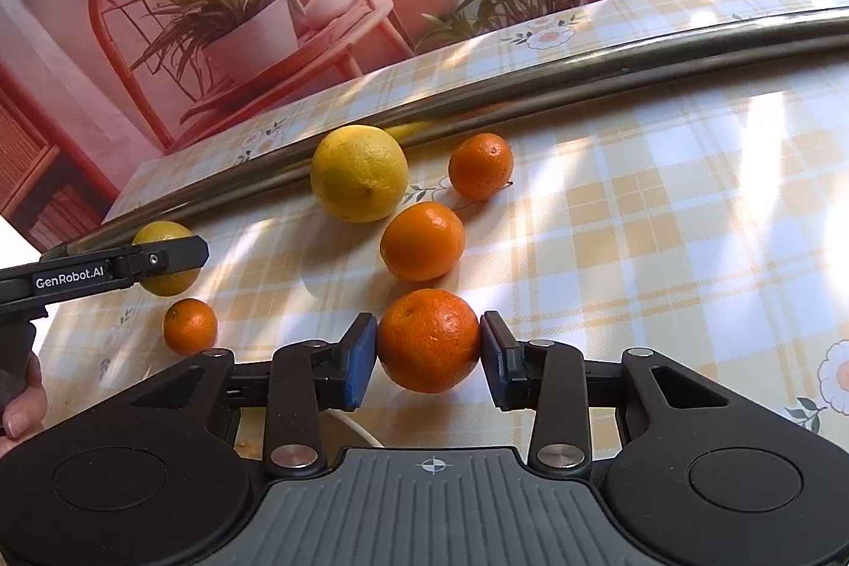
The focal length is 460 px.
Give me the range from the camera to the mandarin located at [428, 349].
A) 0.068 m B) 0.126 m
B)

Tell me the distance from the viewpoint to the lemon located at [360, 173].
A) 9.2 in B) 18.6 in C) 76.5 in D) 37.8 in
A)

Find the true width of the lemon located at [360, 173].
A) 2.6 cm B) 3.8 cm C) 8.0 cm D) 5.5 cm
D)

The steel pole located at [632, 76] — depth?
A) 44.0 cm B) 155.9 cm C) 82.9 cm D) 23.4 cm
D)

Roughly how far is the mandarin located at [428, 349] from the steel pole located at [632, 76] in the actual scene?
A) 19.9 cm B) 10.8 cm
A)

